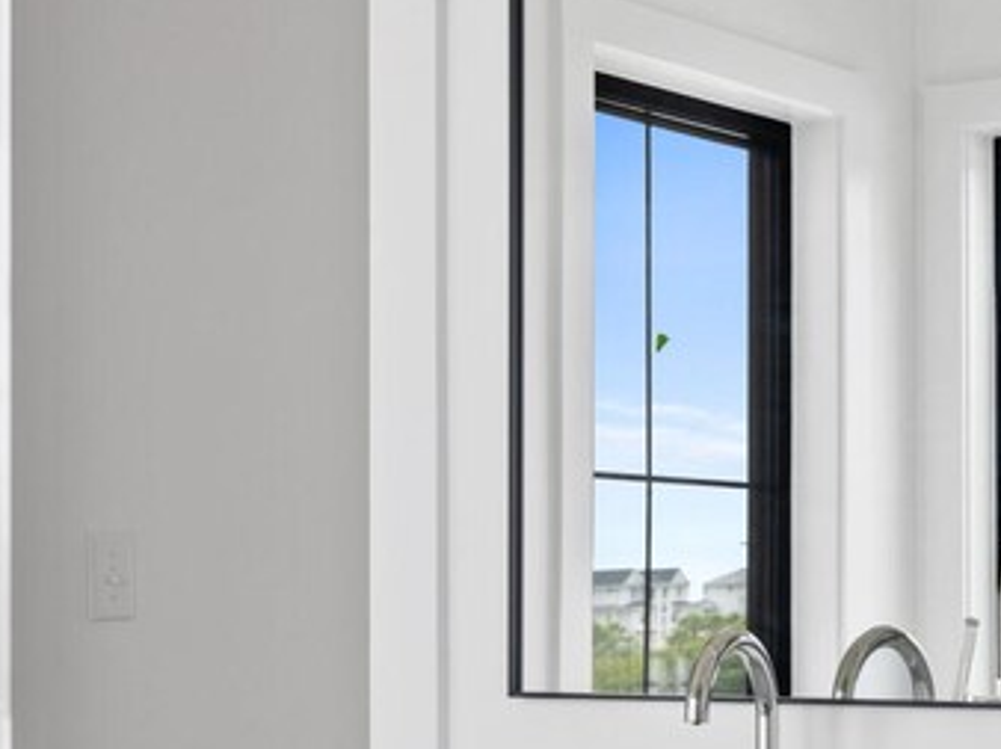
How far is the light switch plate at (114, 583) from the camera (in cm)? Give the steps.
Edge pixels: (110, 531), (110, 625)
Actual span ≈ 12.7 cm
Apparent span = 625 - 531 = 94 px
Focal length ≈ 2490 px
Depth = focal length · actual span / apparent span = 2490 · 12.7 / 94 = 336.4 cm
